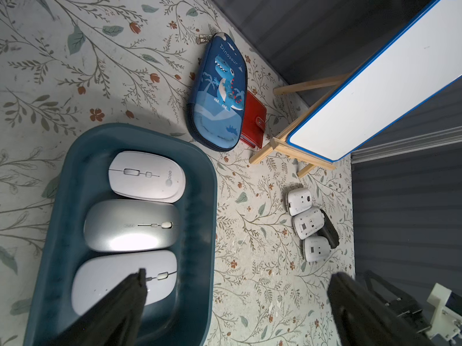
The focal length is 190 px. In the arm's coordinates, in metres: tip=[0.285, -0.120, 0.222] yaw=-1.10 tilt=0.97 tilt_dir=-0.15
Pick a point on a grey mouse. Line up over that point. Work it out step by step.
Grey mouse: pixel (126, 225)
Spot straight below the gripper: (133, 252)
Gap right in the picture ≈ -0.014 m
Gap up in the picture ≈ 0.030 m
Picture right, in the arm's axes = (cos(yaw), sin(yaw)) = (cos(-1.10), sin(-1.10)) = (0.454, -0.891)
Picture up, in the arm's axes = (-sin(yaw), cos(yaw)) = (0.891, 0.454)
Move = gap right · picture right + gap up · picture up = -0.014 · (0.454, -0.891) + 0.030 · (0.891, 0.454) = (0.020, 0.026) m
Goal = tip + move = (0.285, -0.120) + (0.020, 0.026) = (0.305, -0.094) m
Length of the move = √(0.020² + 0.026²) = 0.033 m
Lined up before the move (within 0.02 m)? 0.033 ≥ 0.02, so no
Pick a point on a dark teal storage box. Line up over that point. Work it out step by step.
Dark teal storage box: pixel (176, 319)
Spot straight below the gripper: (133, 252)
Gap right in the picture ≈ 0.069 m
Gap up in the picture ≈ -0.087 m
Picture right, in the arm's axes = (cos(yaw), sin(yaw)) = (cos(-1.10), sin(-1.10)) = (0.454, -0.891)
Picture up, in the arm's axes = (-sin(yaw), cos(yaw)) = (0.891, 0.454)
Move = gap right · picture right + gap up · picture up = 0.069 · (0.454, -0.891) + (-0.087) · (0.891, 0.454) = (-0.046, -0.101) m
Goal = tip + move = (0.285, -0.120) + (-0.046, -0.101) = (0.239, -0.221) m
Length of the move = √((-0.046)² + (-0.101)²) = 0.111 m
Lined up before the move (within 0.02 m)? 0.111 ≥ 0.02, so no
